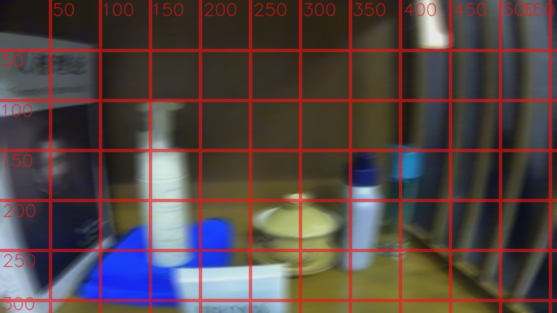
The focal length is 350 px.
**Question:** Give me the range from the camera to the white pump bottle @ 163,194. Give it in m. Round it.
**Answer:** about 0.29 metres

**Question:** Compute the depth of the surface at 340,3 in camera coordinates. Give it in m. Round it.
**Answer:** about 0.40 metres

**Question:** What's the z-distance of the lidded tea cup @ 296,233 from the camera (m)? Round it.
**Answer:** about 0.30 metres

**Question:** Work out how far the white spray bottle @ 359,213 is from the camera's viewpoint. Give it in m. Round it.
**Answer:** about 0.32 metres

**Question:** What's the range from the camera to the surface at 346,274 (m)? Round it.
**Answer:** about 0.33 metres

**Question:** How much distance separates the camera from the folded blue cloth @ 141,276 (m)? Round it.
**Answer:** about 0.27 metres

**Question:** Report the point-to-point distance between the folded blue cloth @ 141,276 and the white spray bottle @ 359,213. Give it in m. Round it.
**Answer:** about 0.21 metres

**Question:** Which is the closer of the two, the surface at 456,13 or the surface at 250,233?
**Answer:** the surface at 456,13

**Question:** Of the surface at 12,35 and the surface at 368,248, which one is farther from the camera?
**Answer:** the surface at 368,248

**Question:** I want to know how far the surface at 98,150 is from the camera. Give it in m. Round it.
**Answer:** about 0.34 metres

